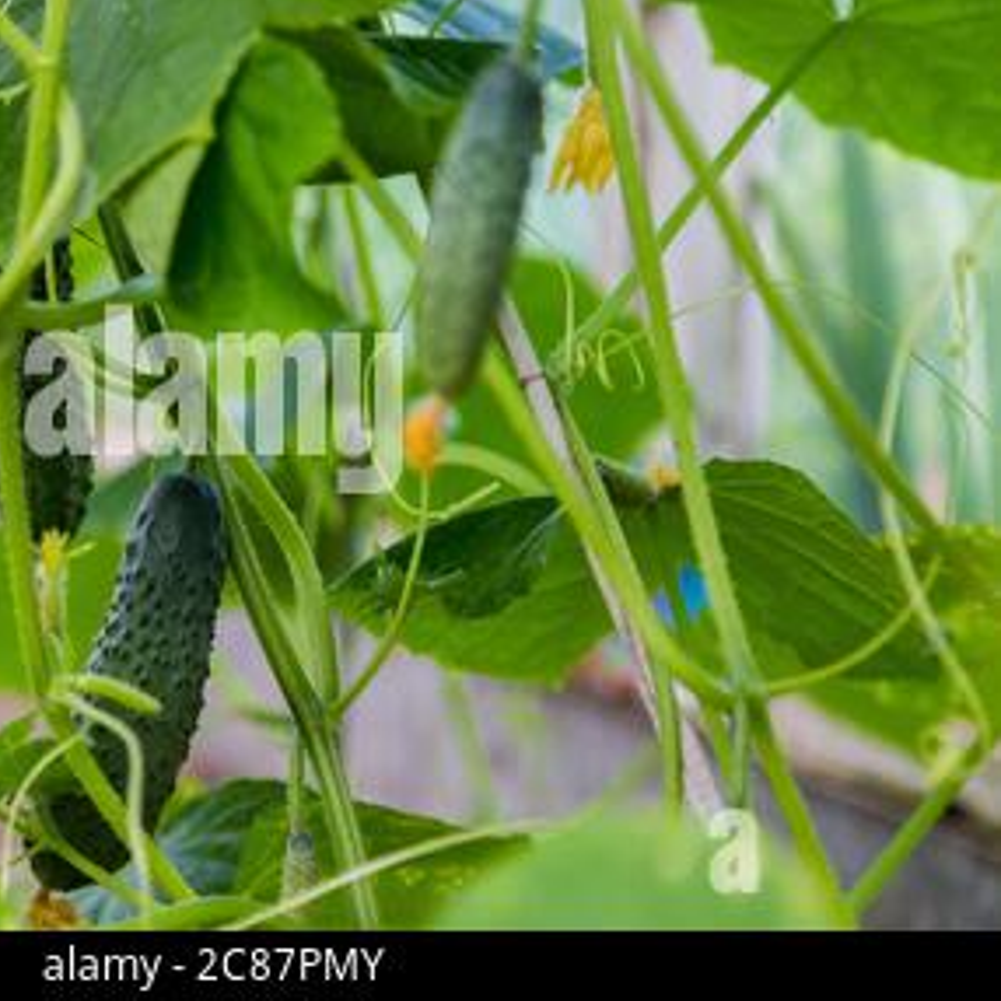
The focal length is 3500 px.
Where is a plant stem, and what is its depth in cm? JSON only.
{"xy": [659, 295], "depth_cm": 83.2}
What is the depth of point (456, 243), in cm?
72.1
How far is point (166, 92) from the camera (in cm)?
80.7
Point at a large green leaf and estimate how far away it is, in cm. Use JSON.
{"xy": [257, 852], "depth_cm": 96.4}
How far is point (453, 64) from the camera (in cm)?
89.8
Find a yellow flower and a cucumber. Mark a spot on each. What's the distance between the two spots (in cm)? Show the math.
Yellow flower: pixel (586, 148), depth ≈ 88.5 cm
Cucumber: pixel (148, 663), depth ≈ 89.0 cm
Offset across the image ≈ 17.1 cm
Depth offset = 89.0 - 88.5 = 0.5 cm
Total distance = √(offset across the image² + depth offset²) = √(17.1² + 0.5²) = 17.1 cm
